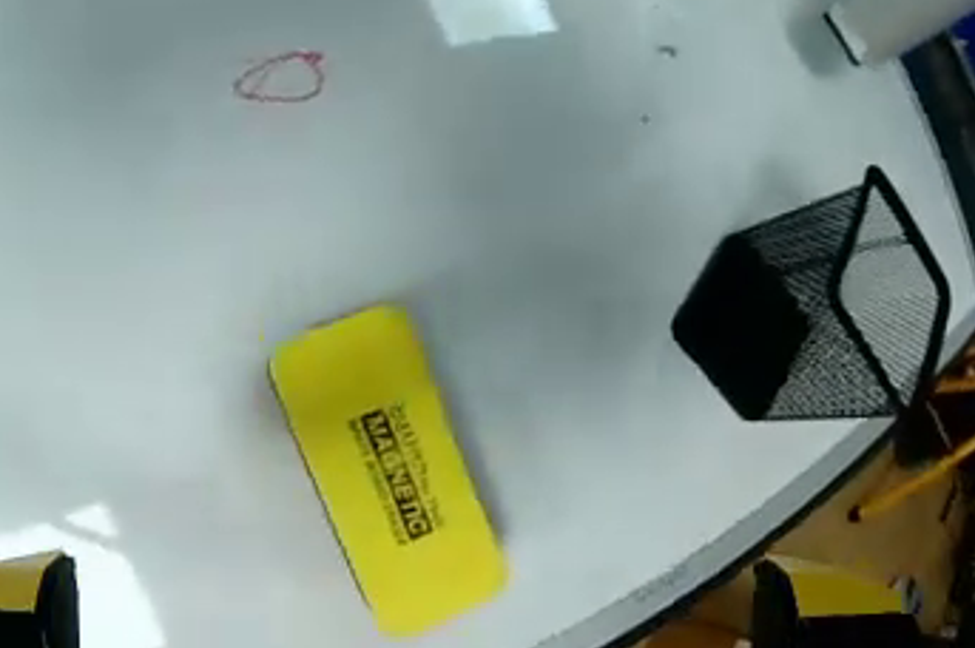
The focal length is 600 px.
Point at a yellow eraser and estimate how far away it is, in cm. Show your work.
Position in the image: (353, 382)
Opposite edges: (323, 497), (455, 446)
Span in the image = √((455 − 323)² + (497 − 446)²) = 142 px
Real span ≈ 4.7 cm
Depth = focal length × real span ÷ span in the image = 600 × 4.7 ÷ 142 = 19.9 cm
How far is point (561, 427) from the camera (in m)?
0.235
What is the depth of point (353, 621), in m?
0.203
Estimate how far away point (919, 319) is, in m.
0.190
